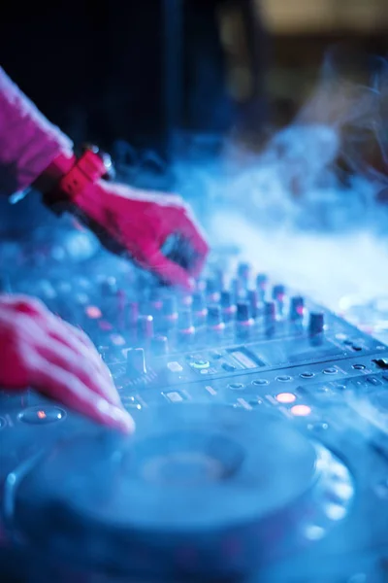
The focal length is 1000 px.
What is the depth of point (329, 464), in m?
0.644
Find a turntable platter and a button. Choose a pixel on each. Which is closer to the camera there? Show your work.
Turntable platter: pixel (183, 493), depth ≈ 60.1 cm
Button: pixel (42, 415), depth ≈ 71.2 cm
Compare the depths: 60.1 < 71.2
Answer: turntable platter
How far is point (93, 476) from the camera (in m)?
0.623
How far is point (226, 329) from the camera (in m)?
0.874
